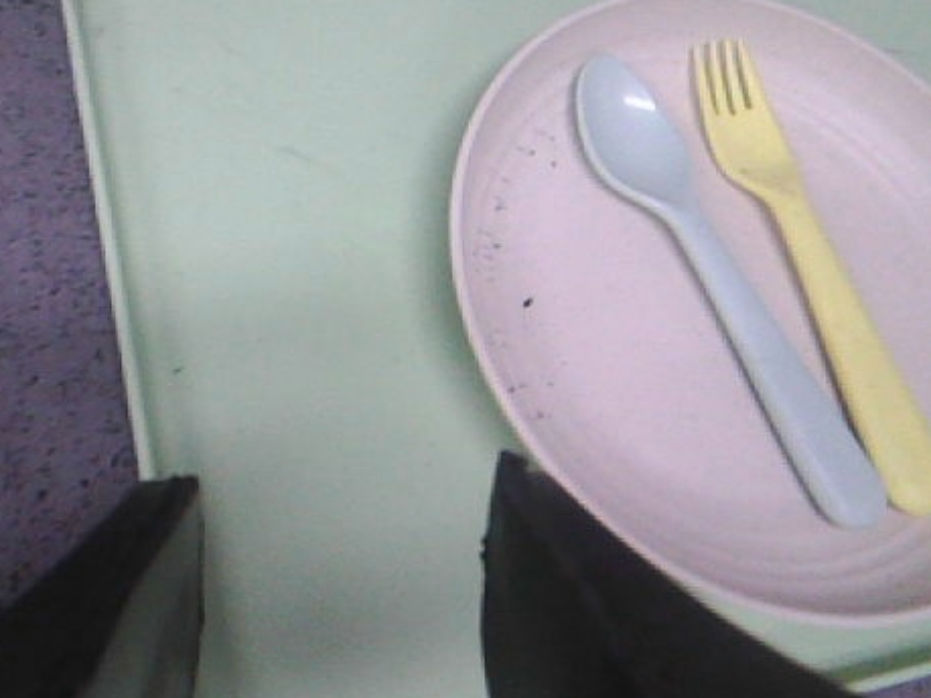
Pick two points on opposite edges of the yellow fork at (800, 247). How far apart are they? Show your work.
True span ≈ 16.0 cm
Opposite edges: (702, 44), (930, 513)
Apparent span = √((930 − 702)² + (513 − 44)²) = 521 px
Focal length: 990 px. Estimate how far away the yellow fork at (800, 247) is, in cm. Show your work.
Distance from the camera = focal length × true span ÷ apparent span = 990 × 16.0 ÷ 521 = 30.4 cm
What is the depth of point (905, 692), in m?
0.277
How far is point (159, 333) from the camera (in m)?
0.271
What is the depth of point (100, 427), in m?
0.260
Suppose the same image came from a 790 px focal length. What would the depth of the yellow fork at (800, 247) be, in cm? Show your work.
Distance from the camera = focal length × true span ÷ apparent span = 790 × 16.0 ÷ 521 = 24.3 cm
